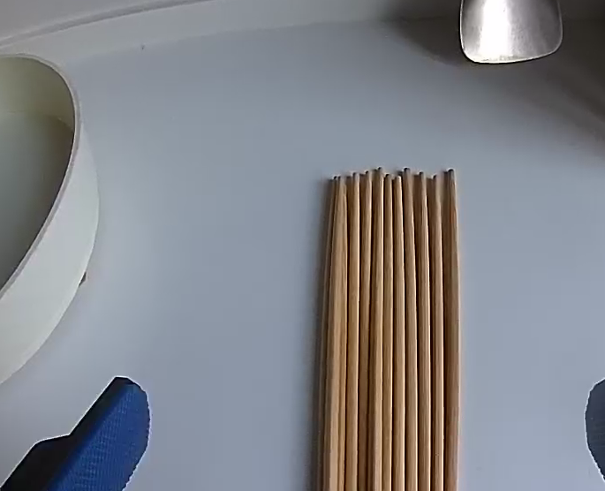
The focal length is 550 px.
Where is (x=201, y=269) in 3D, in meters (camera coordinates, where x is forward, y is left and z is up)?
(0.349, 0.066, -0.016)

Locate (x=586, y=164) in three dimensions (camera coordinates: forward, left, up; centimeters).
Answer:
(36.8, -21.4, 6.2)

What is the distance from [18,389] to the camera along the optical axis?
312mm

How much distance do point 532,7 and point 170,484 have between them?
43.2cm

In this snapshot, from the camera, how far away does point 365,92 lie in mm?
426

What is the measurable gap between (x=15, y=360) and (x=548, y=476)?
0.321 m

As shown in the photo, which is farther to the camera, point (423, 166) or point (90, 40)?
point (90, 40)

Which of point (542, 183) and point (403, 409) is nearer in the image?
point (403, 409)

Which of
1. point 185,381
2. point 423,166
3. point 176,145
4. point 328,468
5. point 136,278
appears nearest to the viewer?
point 328,468

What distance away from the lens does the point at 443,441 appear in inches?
10.76

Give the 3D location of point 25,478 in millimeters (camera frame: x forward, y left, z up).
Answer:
(76, 47, -38)

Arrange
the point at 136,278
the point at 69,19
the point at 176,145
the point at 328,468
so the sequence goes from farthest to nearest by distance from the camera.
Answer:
the point at 69,19 → the point at 176,145 → the point at 136,278 → the point at 328,468

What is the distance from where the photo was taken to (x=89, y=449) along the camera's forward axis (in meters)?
0.087

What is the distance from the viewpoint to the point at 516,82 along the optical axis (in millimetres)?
420

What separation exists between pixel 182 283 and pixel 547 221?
0.248 m

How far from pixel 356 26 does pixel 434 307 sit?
291mm

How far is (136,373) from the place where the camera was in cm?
31.3

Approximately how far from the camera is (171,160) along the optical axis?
40.4 centimetres

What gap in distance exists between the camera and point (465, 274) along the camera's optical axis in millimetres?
329

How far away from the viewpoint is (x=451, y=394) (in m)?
0.285

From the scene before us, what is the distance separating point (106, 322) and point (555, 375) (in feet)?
0.919

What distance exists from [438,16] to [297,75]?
15.6 cm
